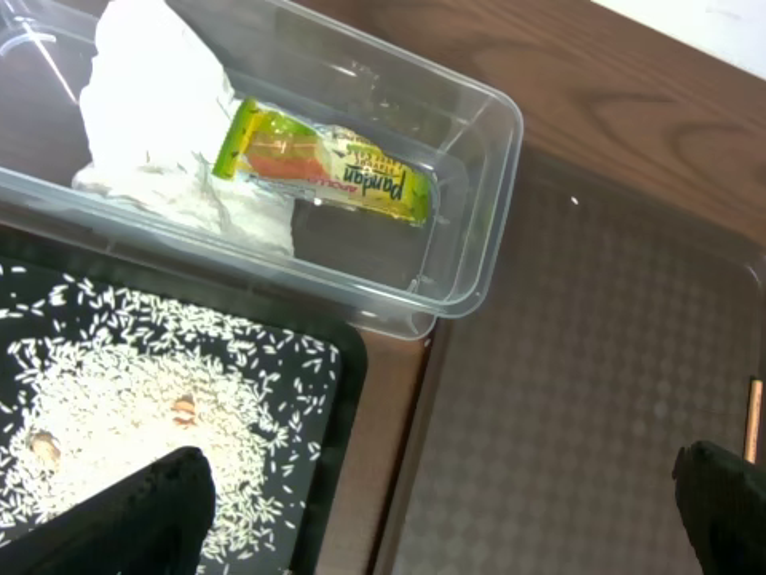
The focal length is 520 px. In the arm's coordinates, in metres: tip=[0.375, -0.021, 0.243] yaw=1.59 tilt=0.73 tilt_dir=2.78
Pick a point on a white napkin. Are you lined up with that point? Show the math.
White napkin: at (158, 104)
Spot straight below the gripper: (313, 422)
Error right in the image ≈ -0.103 m
Error up in the image ≈ 0.180 m
Image right, in the arm's axes = (cos(yaw), sin(yaw)) = (cos(1.59), sin(1.59)) = (-0.019, 1.000)
Image up, in the arm's axes = (-sin(yaw), cos(yaw)) = (-1.000, -0.019)
Move = error right · image right + error up · image up = -0.103 · (-0.019, 1.000) + 0.180 · (-1.000, -0.019) = (-0.178, -0.106) m
Goal = tip + move = (0.375, -0.021) + (-0.178, -0.106) = (0.197, -0.127) m
Distance to move = √((-0.178)² + (-0.106)²) = 0.207 m
Lined up (within 0.02 m)? 0.207 ≥ 0.02, so no
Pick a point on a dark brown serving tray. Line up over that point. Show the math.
Dark brown serving tray: at (591, 374)
Spot straight below the gripper: (313, 422)
Error right in the image ≈ 0.202 m
Error up in the image ≈ 0.034 m
Image right, in the arm's axes = (cos(yaw), sin(yaw)) = (cos(1.59), sin(1.59)) = (-0.019, 1.000)
Image up, in the arm's axes = (-sin(yaw), cos(yaw)) = (-1.000, -0.019)
Move = error right · image right + error up · image up = 0.202 · (-0.019, 1.000) + 0.034 · (-1.000, -0.019) = (-0.038, 0.201) m
Goal = tip + move = (0.375, -0.021) + (-0.038, 0.201) = (0.337, 0.180) m
Distance to move = √((-0.038)² + 0.201²) = 0.205 m
Lined up already (within 0.02 m)? 0.205 ≥ 0.02, so no
